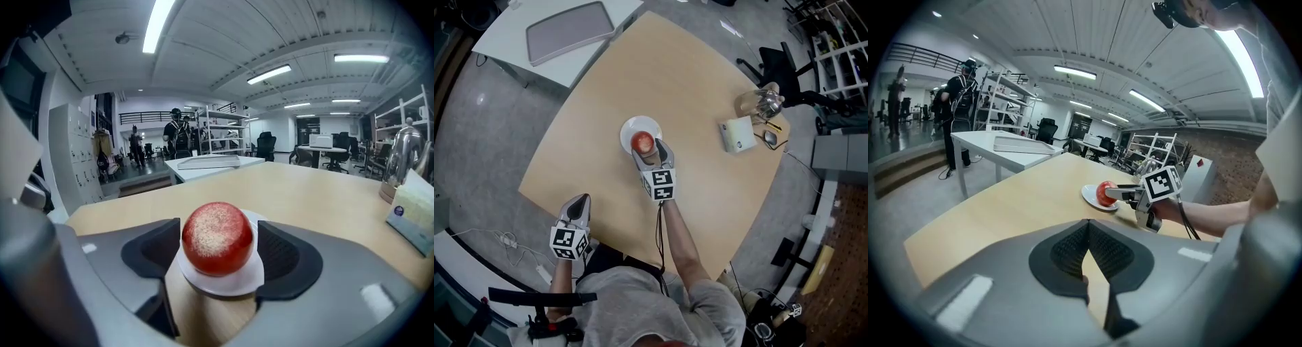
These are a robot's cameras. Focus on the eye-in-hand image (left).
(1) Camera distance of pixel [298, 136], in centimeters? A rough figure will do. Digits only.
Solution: 467
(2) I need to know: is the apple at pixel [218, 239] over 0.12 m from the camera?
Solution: No
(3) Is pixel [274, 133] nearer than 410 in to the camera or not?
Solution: Yes
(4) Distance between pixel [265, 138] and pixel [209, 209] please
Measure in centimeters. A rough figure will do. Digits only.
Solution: 275
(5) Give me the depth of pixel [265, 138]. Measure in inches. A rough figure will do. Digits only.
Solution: 94
